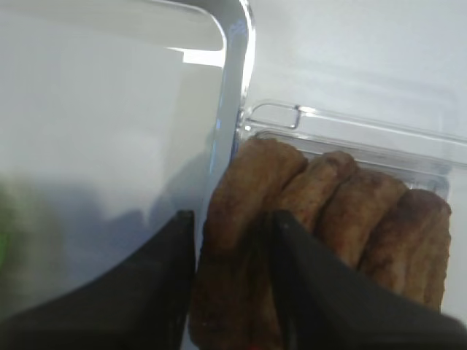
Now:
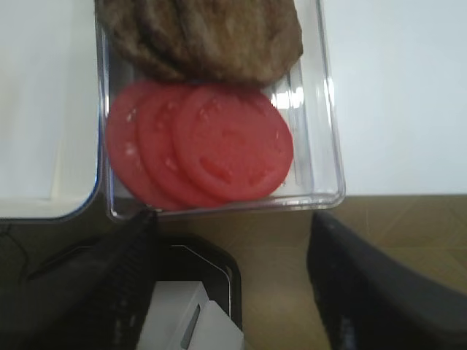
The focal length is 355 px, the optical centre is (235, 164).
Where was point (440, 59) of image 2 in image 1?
out of view
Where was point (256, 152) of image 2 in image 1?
out of view
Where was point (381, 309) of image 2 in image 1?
on the gripper
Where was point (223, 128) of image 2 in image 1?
out of view
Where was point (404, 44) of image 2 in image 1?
out of view
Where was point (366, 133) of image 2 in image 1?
out of view
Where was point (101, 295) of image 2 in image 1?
on the gripper
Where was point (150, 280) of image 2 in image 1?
on the gripper
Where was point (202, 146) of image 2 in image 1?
out of view
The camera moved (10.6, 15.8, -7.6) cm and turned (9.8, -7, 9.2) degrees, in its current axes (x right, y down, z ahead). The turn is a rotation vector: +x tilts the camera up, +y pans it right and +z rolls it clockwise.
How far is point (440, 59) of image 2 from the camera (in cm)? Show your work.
In image 1: out of view, so can't triangulate
Depth by eye: about 25.8 cm
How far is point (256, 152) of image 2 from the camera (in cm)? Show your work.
In image 1: out of view, so can't triangulate
Depth by eye: about 22.9 cm
